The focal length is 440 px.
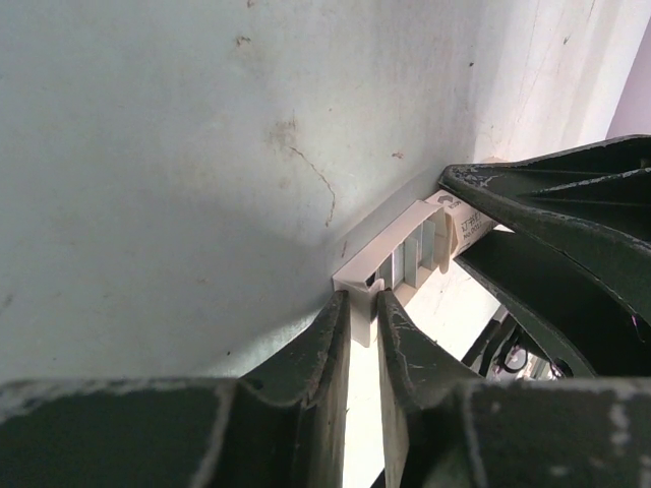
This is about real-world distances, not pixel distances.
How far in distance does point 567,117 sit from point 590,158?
0.21 meters

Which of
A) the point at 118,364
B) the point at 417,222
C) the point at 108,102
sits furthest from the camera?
the point at 417,222

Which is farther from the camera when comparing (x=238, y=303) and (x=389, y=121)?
(x=389, y=121)

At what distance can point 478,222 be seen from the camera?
0.18 m

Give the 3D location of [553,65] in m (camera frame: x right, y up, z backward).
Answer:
(0.139, 0.109, -0.253)

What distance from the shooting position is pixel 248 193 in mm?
102

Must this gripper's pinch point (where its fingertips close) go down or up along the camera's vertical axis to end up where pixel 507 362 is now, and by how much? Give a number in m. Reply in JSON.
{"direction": "down", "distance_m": 0.118}

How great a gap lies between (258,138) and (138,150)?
27mm

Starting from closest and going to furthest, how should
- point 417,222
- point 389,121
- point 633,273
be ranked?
point 633,273 < point 389,121 < point 417,222

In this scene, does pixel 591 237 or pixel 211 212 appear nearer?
pixel 211 212

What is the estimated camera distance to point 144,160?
0.08 m

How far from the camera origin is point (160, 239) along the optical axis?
8.9 centimetres

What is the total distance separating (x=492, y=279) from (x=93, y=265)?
0.470 ft

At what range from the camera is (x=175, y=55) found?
7.7 cm

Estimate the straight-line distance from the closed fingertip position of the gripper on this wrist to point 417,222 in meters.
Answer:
0.04

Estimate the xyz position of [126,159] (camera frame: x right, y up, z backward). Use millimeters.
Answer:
(-34, 14, -78)

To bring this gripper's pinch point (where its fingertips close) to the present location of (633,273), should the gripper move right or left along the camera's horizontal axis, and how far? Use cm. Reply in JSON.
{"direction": "right", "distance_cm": 7.3}

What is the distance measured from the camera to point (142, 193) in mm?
83

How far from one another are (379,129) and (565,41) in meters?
0.20

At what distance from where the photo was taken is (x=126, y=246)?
84 millimetres

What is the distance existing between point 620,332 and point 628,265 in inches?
1.77

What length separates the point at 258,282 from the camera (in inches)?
4.65

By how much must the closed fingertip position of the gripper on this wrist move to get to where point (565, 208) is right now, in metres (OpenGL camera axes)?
(0.073, 0.031, 0.000)

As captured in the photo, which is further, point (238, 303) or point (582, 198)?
point (582, 198)

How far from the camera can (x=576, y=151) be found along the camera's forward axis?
162 mm

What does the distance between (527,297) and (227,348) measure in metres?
0.11

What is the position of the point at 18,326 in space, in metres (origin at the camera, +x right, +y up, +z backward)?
(-0.049, -0.013, -0.075)
